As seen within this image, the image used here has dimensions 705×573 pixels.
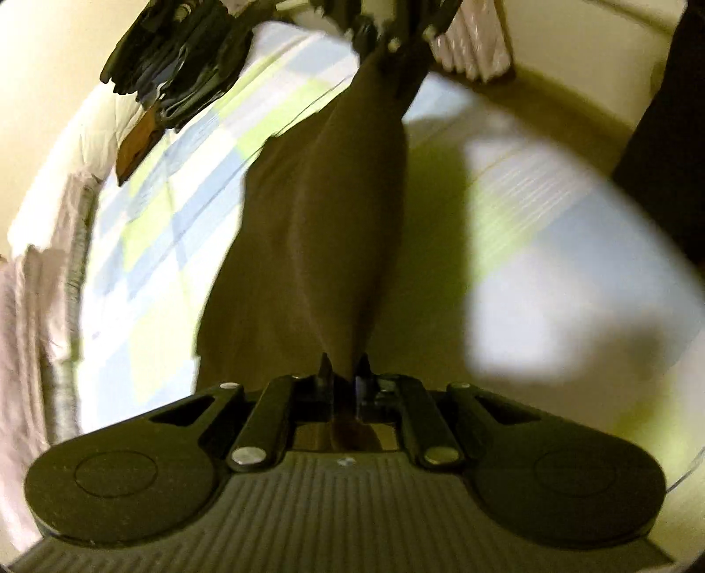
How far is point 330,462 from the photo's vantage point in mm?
62

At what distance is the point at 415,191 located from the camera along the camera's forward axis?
0.898ft

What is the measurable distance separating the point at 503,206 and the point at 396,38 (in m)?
0.152

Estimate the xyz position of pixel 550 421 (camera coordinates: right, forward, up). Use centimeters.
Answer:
(5.0, 6.7, -3.3)

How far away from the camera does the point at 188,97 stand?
630 mm

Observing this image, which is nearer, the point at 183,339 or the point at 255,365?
the point at 255,365

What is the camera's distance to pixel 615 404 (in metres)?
0.146

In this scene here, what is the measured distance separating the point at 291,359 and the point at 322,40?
0.605 metres

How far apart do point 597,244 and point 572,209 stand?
0.034 m

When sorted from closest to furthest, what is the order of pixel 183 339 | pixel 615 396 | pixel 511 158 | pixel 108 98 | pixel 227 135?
1. pixel 615 396
2. pixel 511 158
3. pixel 183 339
4. pixel 227 135
5. pixel 108 98

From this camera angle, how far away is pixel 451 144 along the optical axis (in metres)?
0.273

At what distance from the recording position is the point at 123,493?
1.69 inches

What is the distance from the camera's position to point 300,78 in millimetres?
483

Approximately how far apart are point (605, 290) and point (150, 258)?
24.94 inches

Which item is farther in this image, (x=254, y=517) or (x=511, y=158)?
(x=511, y=158)

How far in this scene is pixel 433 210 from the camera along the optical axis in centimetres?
25.9

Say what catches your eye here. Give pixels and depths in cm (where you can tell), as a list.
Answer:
- dark brown garment (317, 212)
- checked bedsheet (150, 229): 56.3 cm

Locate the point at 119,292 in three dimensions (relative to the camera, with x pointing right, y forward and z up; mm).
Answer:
(-463, 551, -8)
